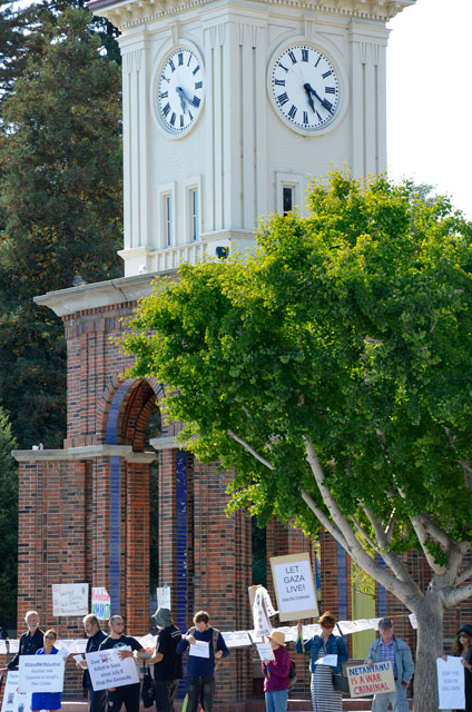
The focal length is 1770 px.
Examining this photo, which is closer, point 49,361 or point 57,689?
point 57,689

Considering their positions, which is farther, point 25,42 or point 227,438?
point 25,42

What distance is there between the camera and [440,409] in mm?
21583

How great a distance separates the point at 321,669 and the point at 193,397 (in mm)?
3937

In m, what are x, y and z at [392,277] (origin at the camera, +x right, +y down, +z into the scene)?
(1.95, -0.98, 22.06)

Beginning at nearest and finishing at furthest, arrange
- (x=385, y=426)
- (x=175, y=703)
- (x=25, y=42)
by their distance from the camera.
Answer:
(x=385, y=426) < (x=175, y=703) < (x=25, y=42)

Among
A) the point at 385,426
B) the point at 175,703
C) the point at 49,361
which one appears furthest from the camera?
the point at 49,361

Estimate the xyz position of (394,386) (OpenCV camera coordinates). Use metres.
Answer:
(2.00, 0.39, 22.29)

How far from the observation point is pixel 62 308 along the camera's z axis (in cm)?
3305

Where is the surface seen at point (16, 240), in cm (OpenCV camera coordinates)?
(-604, -317, 4859)

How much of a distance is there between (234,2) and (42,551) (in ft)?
35.4

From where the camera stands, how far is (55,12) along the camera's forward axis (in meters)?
56.1

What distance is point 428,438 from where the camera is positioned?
22.0 metres

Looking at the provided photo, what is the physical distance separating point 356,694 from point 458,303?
16.3ft

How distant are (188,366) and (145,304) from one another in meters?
1.73

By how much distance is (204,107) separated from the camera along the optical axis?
33605 mm

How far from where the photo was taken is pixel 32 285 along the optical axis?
160 ft

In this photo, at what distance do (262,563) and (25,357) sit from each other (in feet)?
27.8

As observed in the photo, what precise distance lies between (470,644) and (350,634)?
824 cm

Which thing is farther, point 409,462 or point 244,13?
point 244,13

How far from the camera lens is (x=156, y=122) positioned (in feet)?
114

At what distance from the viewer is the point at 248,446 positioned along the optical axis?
23.7 m

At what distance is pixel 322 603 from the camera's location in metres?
30.7
